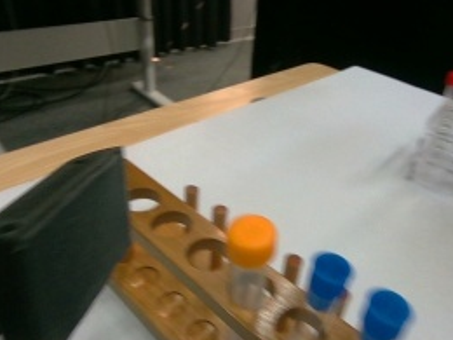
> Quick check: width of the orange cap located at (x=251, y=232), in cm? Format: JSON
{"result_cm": 1.9}
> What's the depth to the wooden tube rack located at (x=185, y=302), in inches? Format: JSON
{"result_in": 9.8}
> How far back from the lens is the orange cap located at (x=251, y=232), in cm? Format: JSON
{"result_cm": 15.3}
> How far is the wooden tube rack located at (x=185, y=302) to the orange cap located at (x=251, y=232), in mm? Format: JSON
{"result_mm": 127}
